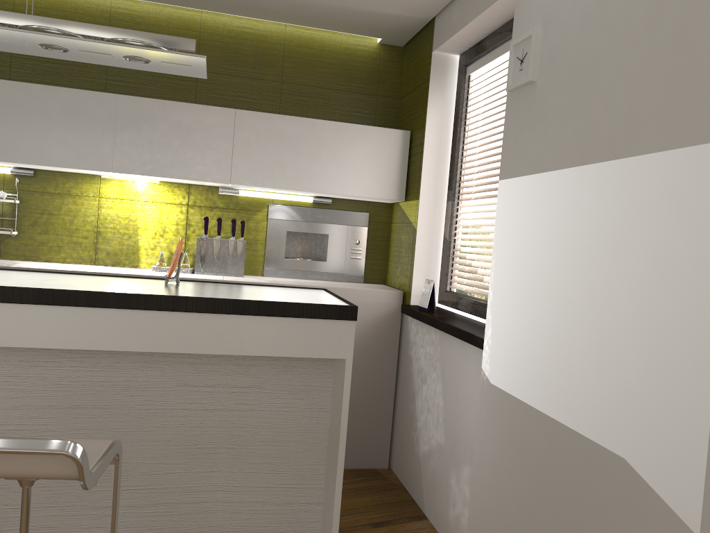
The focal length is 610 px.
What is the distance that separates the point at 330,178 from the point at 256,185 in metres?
0.44

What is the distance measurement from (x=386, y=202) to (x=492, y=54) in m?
1.22

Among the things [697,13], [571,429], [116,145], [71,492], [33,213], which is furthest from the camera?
[33,213]

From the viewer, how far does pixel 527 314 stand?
206 centimetres

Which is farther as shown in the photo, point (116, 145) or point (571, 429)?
point (116, 145)

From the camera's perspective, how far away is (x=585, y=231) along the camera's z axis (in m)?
1.77

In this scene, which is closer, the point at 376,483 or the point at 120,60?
the point at 120,60

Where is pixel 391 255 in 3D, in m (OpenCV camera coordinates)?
(0.24, -0.07, 4.05)

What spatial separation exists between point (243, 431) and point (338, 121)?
7.52 feet

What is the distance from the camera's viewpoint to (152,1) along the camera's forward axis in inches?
142

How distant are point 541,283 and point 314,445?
111cm

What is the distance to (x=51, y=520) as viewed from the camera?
7.36 feet

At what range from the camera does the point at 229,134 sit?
11.6 feet

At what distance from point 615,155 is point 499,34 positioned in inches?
63.8

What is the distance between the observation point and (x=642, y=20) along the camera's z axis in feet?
5.23

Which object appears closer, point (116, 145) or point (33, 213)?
point (116, 145)

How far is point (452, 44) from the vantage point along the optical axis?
3.36 m

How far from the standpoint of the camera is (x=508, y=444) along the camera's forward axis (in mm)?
2125

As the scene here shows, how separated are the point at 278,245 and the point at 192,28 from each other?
4.69 feet

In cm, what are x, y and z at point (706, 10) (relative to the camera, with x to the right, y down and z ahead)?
(79, -57, 138)

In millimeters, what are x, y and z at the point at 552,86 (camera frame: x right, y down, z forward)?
(644, -588, 2008)

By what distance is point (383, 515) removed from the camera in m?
3.10

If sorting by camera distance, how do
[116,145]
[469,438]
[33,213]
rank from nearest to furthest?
1. [469,438]
2. [116,145]
3. [33,213]
